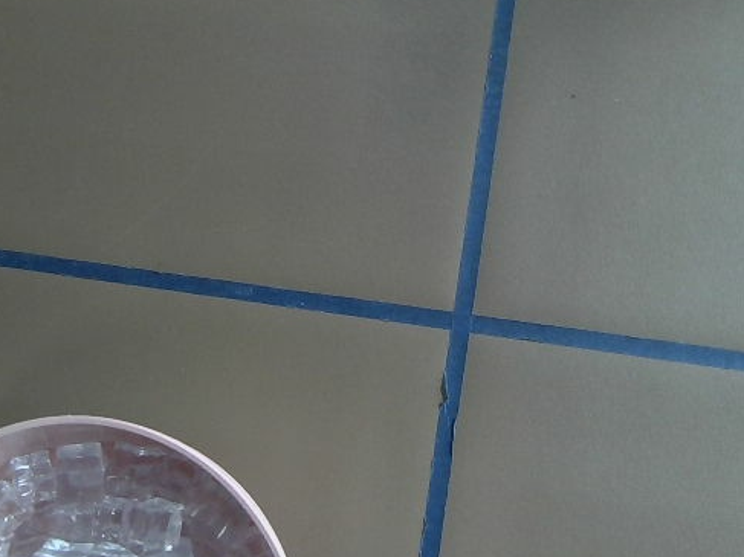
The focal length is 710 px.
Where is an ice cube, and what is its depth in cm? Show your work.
Location: (80, 460)
Edge pixels: (80, 444), (80, 502)
Apparent size = 502 − 444 = 58 px
Physical size ≈ 2.8 cm
Depth = focal length × physical size / apparent size = 710 × 2.8 / 58 = 34.3 cm
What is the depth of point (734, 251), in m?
0.376
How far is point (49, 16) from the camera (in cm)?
42.9
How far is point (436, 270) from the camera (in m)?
0.391
